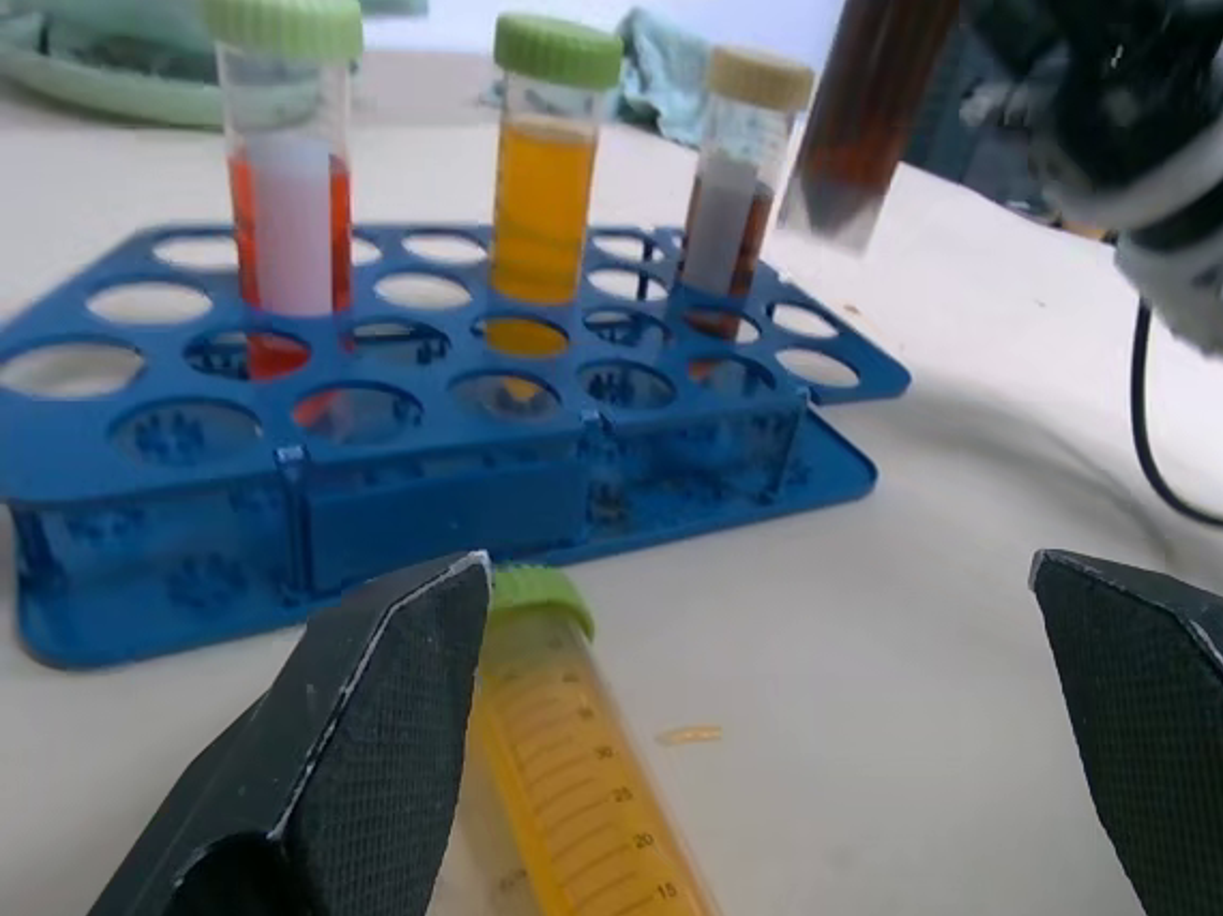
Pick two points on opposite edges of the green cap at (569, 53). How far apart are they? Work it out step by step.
Real span ≈ 3.2 cm
Endpoints: (496, 39), (620, 64)
Span in pixels = √((620 - 496)² + (64 - 39)²) = 126 px
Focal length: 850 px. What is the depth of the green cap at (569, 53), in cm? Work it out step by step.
Distance from the camera = focal length · real span / span in pixels = 850 · 3.2 / 126 = 21.6 cm
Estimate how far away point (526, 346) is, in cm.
24.6
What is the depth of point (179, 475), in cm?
16.0
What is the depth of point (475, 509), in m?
0.202
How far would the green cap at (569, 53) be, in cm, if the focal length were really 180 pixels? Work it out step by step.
Distance from the camera = focal length · real span / span in pixels = 180 · 3.2 / 126 = 4.6 cm
